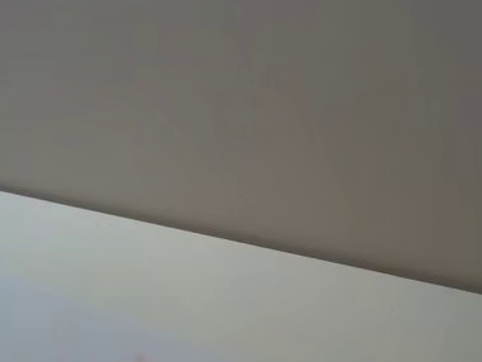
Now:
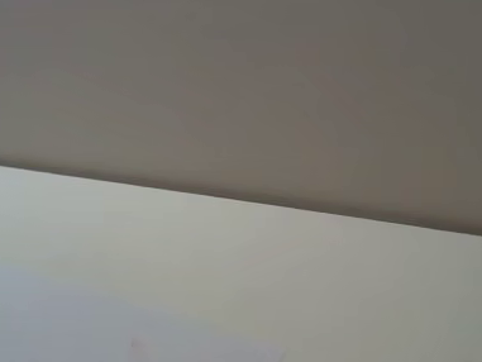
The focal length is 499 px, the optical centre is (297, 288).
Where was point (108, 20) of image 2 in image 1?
[135, 83]
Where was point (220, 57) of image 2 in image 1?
[229, 120]
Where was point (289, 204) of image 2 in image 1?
[278, 248]
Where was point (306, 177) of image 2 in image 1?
[295, 226]
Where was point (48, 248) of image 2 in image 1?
[66, 272]
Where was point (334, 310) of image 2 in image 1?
[313, 341]
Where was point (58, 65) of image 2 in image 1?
[86, 115]
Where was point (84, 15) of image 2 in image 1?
[114, 77]
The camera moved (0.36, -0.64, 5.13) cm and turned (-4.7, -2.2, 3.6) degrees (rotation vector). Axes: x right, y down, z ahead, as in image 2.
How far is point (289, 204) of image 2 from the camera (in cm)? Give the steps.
In image 1: (278, 248)
Lens distortion: small
With the camera's turn undone = (278, 248) rotated by (4.7, 2.2, -3.6) degrees = (293, 207)
Parallax in x = 293 - 289 = 4 px, too small to triangulate
Depth by eye ≈ 39.7 cm
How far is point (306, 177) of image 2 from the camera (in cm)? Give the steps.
In image 1: (295, 226)
Lens distortion: small
With the camera's turn undone = (295, 226) rotated by (4.7, 2.2, -3.6) degrees = (309, 184)
Parallax in y = 184 - 177 = 7 px, too small to triangulate
Depth by eye ≈ 38.2 cm
